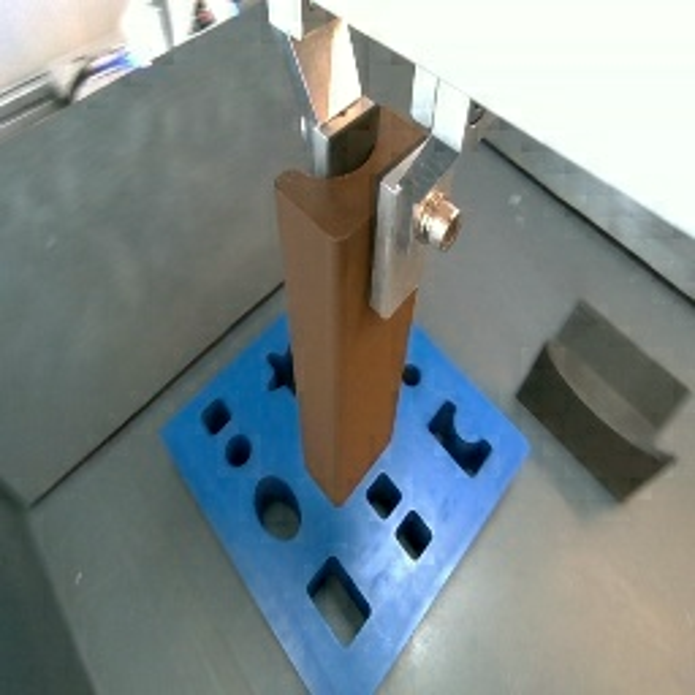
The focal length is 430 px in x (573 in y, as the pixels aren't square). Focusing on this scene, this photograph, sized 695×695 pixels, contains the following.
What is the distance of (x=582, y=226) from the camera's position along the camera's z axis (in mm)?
547

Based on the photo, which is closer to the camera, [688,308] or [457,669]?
[457,669]

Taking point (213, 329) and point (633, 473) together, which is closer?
point (633, 473)

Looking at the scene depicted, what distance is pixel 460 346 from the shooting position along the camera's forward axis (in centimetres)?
46.5

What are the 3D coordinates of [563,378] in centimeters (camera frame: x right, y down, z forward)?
(20.1, 1.9, 38.0)

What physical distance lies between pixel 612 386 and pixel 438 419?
0.648ft

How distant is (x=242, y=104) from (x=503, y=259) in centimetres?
33.0

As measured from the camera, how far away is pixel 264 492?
0.362 metres

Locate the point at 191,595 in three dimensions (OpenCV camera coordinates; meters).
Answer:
(-0.124, 0.155, 0.355)

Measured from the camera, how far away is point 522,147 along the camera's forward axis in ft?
1.923

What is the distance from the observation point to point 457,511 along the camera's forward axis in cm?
33.9

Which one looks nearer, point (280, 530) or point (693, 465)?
point (280, 530)

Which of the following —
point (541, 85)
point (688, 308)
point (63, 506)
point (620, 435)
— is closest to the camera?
point (541, 85)

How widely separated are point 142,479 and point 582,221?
1.867 feet

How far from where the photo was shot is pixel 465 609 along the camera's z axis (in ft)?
1.159

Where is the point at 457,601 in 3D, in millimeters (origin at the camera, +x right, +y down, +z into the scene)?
(99, 159, 356)

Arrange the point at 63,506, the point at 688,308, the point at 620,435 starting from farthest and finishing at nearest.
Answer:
the point at 688,308
the point at 63,506
the point at 620,435

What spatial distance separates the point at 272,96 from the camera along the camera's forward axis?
45.2 centimetres

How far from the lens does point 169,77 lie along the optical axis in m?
0.398

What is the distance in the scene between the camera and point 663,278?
1.676 ft

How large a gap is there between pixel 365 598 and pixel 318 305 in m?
0.225

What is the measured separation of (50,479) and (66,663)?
0.410 feet

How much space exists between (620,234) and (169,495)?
1.865ft
